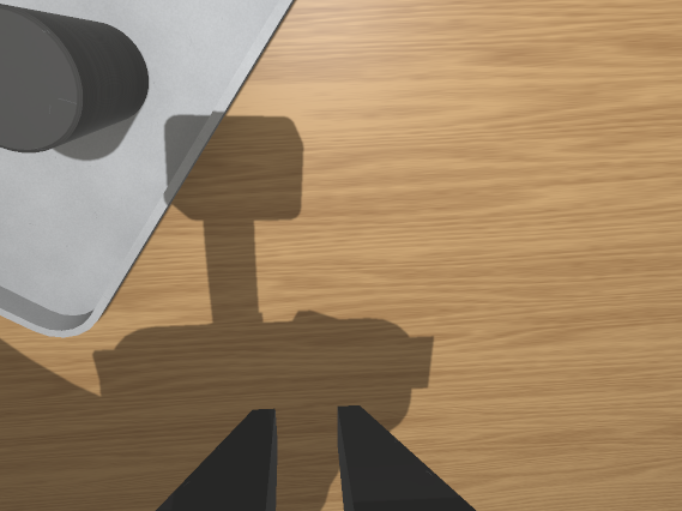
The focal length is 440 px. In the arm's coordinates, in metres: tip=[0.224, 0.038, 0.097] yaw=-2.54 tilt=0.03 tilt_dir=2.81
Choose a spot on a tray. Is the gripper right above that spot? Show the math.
Tray: at (101, 182)
Where the gripper would land: (296, 248)
Offset right in the image ≈ -0.078 m
Offset up in the image ≈ 0.034 m
Image right, in the arm's axes = (cos(yaw), sin(yaw)) = (cos(-2.54), sin(-2.54)) = (-0.824, -0.566)
Image up, in the arm's axes = (-sin(yaw), cos(yaw)) = (0.566, -0.824)
Move = offset right × image right + offset up × image up = -0.078 × (-0.824, -0.566) + 0.034 × (0.566, -0.824) = (0.084, 0.016) m
New position = tip + move = (0.224, 0.038) + (0.084, 0.016) = (0.308, 0.054) m
Length of the move = √(0.084² + 0.016²) = 0.086 m
Lined up (within 0.02 m)? 0.086 ≥ 0.02, so no
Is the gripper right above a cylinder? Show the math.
Cylinder: at (36, 74)
Where the gripper would land: (296, 248)
Offset right in the image ≈ -0.062 m
Offset up in the image ≈ 0.076 m
Image right, in the arm's axes = (cos(yaw), sin(yaw)) = (cos(-2.54), sin(-2.54)) = (-0.824, -0.566)
Image up, in the arm's axes = (-sin(yaw), cos(yaw)) = (0.566, -0.824)
Move = offset right × image right + offset up × image up = -0.062 × (-0.824, -0.566) + 0.076 × (0.566, -0.824) = (0.094, -0.028) m
New position = tip + move = (0.224, 0.038) + (0.094, -0.028) = (0.318, 0.010) m
Length of the move = √(0.094² + (-0.028)²) = 0.098 m
Lined up (within 0.02 m)? 0.098 ≥ 0.02, so no
